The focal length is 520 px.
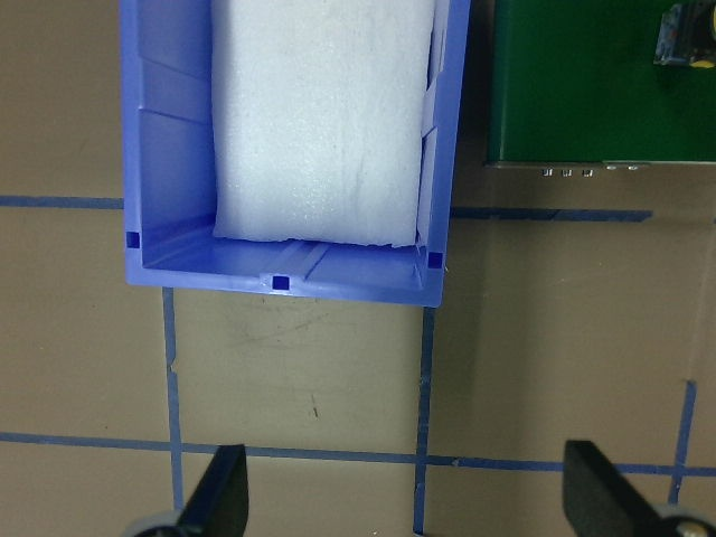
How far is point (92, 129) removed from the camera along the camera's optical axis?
46.1cm

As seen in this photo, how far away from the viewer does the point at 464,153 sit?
446 mm

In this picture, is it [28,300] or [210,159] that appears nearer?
[210,159]

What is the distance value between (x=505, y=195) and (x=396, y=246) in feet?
0.35

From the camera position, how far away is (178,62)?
370 millimetres

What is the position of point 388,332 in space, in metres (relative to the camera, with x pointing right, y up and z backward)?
(0.020, -0.061, -0.493)

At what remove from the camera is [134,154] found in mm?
335

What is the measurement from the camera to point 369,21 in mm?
386

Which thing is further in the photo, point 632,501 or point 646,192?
point 646,192

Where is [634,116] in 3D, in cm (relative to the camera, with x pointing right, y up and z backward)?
(18.4, 10.4, -36.0)

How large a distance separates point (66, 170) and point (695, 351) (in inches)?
23.47

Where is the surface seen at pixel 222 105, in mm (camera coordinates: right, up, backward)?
(-115, 128, -412)

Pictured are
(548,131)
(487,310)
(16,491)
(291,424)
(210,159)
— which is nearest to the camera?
(548,131)

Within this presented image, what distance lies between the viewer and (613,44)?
350mm

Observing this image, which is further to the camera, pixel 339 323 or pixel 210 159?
pixel 339 323

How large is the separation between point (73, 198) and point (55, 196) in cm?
1.7

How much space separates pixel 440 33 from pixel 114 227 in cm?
33.9

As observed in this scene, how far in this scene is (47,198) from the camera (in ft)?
1.57

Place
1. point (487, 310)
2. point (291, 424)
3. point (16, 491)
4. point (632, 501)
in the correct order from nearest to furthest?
point (632, 501), point (487, 310), point (291, 424), point (16, 491)

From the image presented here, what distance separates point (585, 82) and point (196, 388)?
0.44 metres

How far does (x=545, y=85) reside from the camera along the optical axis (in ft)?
1.18

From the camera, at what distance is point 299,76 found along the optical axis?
0.40 meters

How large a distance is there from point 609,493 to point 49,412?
58.2cm
